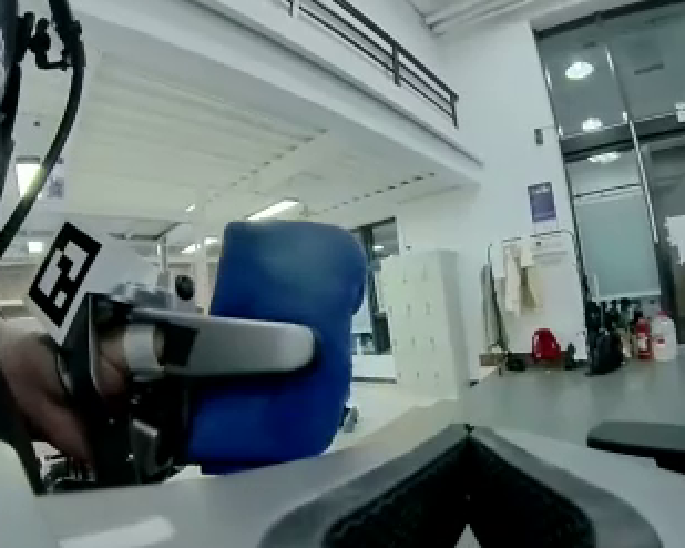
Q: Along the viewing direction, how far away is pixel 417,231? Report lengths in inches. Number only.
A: 174.7
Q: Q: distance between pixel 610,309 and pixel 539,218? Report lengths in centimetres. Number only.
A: 134.8
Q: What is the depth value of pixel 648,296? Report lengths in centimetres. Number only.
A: 254.6
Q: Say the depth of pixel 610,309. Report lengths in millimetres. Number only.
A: 2849
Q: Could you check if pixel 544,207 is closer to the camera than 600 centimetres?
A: Yes.
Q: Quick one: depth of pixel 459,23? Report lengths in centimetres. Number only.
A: 361.1
